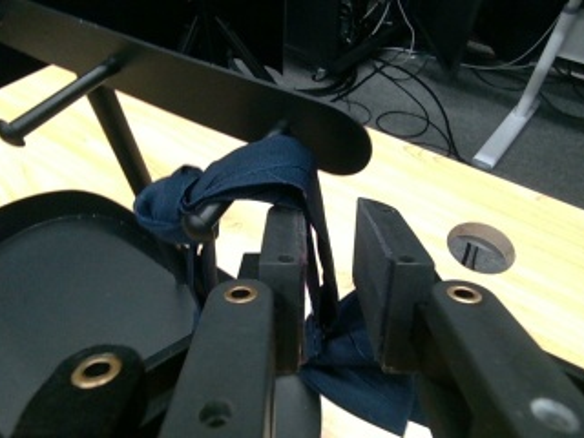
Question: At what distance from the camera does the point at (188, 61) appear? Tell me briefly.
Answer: Close to 11.4 centimetres.

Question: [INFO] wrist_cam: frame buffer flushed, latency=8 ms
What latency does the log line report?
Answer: The log line reports a latency of 8 ms.

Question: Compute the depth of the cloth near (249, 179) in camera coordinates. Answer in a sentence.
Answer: I'd estimate 8.5 centimetres.

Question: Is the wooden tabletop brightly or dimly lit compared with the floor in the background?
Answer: The tabletop is brightly lit, while the floor behind it is much darker.

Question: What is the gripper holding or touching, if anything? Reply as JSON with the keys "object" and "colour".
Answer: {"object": "cloth", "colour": "dark blue"}

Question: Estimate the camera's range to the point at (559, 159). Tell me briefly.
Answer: About 131.4 centimetres from the camera.

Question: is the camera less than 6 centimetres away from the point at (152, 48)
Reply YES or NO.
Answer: NO

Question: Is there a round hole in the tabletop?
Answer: Yes, there is a round hole in the tabletop.

